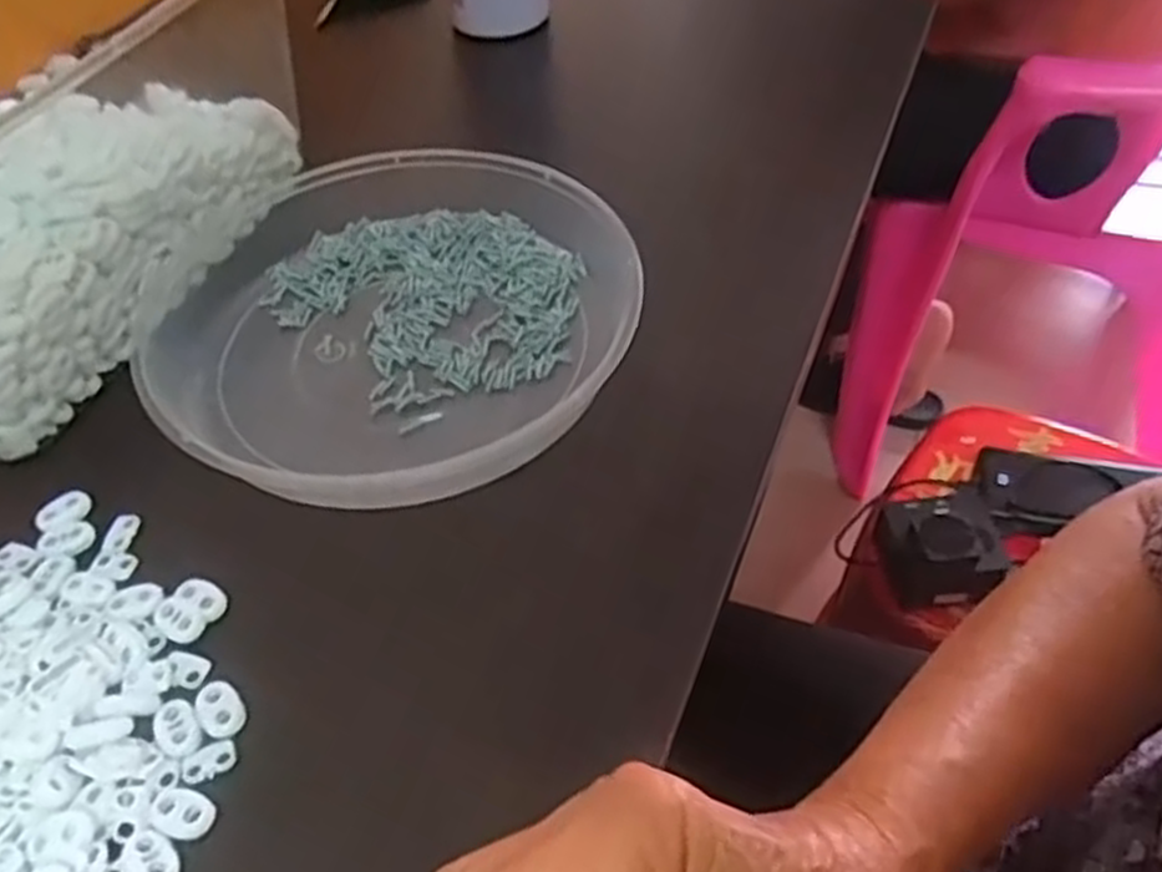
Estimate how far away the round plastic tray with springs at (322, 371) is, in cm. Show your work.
Edge pixels: (139, 343), (632, 340)
Real span ≈ 24.4 cm
Span in the image = √((632 − 139)² + (343 − 340)²) = 493 px
Focal length ≈ 960 px
Depth = focal length × real span ÷ span in the image = 960 × 24.4 ÷ 493 = 47.5 cm
